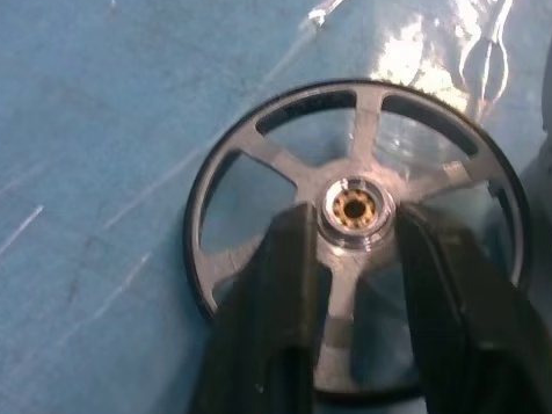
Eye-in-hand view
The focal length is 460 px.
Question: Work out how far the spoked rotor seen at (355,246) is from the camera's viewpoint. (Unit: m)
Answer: 0.10 meters

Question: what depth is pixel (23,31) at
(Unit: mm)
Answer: 158 millimeters

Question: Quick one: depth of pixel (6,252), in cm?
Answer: 12 centimeters

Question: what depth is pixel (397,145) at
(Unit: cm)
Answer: 15 centimeters

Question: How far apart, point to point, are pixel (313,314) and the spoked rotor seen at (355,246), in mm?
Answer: 39 millimeters

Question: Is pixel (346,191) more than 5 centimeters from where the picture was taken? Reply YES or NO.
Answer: YES

